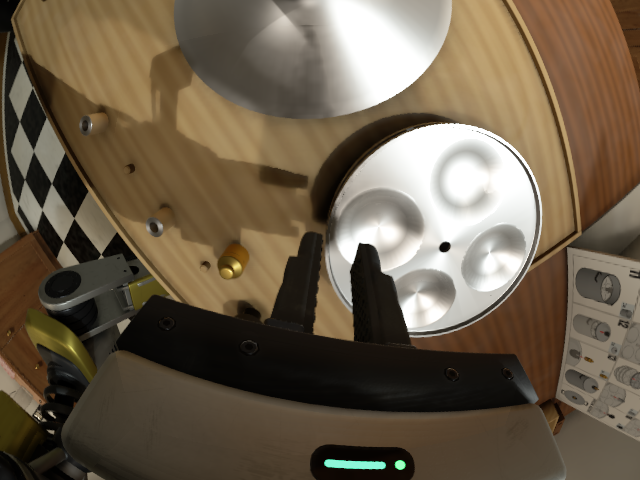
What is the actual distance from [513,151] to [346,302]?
0.528 feet

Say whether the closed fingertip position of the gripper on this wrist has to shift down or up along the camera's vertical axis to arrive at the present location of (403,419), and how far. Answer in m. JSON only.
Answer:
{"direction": "down", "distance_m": 0.029}

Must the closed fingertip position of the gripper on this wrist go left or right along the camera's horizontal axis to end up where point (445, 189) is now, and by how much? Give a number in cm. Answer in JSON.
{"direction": "right", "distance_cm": 7.6}

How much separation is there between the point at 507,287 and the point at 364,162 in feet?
0.539

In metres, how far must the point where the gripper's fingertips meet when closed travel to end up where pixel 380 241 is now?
0.053

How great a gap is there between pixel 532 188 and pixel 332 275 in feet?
0.534

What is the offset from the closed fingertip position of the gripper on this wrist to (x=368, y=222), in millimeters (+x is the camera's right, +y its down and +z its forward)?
(24, -19, 35)

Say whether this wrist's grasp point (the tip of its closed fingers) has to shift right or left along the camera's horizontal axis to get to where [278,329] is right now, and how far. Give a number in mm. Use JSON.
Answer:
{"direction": "left", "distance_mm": 20}

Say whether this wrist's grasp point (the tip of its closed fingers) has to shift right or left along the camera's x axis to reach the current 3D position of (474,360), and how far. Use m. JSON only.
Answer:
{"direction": "right", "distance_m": 0.034}

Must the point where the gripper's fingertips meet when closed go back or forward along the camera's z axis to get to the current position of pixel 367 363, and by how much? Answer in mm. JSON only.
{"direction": "back", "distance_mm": 93}

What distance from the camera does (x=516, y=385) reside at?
0.181 ft

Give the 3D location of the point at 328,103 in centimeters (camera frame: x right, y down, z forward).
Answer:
(0.5, -8.5, 15.7)

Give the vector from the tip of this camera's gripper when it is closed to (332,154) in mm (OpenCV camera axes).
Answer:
(-1, -66, 30)

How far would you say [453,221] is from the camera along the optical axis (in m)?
0.171

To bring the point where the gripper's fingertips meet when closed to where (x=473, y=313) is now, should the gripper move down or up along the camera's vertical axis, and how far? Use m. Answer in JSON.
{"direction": "down", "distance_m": 0.057}

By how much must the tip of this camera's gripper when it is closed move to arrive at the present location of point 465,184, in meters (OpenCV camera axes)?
(0.092, -0.046, 0.018)

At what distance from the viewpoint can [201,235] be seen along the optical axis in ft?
0.709

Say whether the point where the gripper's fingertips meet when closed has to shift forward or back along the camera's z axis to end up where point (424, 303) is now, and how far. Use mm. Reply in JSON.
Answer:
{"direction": "forward", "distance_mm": 63}

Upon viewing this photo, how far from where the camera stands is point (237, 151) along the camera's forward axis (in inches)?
7.24

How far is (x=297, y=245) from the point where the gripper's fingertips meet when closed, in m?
0.069
